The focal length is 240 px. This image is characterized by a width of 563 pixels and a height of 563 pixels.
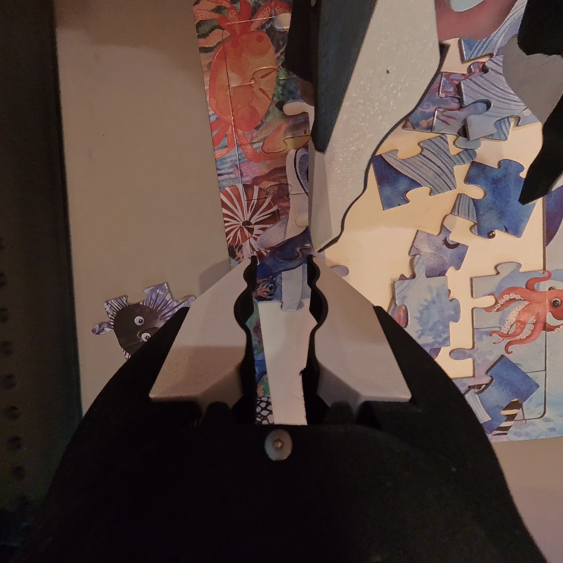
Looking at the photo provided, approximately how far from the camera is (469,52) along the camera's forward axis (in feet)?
0.464

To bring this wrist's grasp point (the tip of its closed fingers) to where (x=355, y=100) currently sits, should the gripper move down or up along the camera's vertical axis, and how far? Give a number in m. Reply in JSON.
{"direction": "up", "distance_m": 0.041}

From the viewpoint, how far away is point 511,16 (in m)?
0.138

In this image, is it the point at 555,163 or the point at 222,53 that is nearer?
the point at 555,163

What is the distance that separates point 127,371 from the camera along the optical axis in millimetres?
68

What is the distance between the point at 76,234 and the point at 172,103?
10.8cm

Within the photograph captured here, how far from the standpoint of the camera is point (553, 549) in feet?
0.573

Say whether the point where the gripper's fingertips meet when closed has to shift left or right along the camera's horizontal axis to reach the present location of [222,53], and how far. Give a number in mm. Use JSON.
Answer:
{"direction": "left", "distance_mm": 37}

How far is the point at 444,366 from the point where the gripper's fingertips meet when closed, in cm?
13.4

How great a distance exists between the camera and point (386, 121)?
0.079 metres

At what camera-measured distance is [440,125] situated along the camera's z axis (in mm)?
146

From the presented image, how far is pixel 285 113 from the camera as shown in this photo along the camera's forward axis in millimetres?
148

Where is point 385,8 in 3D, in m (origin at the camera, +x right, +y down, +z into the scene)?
(0.025, -0.067, 0.058)

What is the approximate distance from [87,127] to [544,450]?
380 mm

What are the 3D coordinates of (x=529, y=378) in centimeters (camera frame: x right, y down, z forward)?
(17.0, 6.6, 16.1)

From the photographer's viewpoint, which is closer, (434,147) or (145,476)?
(145,476)

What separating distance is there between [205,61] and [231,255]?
12.0 cm

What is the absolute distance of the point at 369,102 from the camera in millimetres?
73

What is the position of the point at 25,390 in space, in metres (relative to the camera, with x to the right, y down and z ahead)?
(-0.166, 0.071, 0.153)

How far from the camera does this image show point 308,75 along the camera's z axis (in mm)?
85

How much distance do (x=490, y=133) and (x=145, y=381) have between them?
220 millimetres

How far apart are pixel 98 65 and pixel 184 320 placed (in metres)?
0.180

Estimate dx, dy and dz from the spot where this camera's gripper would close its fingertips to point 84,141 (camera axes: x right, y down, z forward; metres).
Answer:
(-0.128, -0.076, 0.001)

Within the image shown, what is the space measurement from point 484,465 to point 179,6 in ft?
0.817

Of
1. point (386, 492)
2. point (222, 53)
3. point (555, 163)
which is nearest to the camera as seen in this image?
point (386, 492)

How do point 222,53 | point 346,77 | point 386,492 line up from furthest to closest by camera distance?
1. point 222,53
2. point 346,77
3. point 386,492
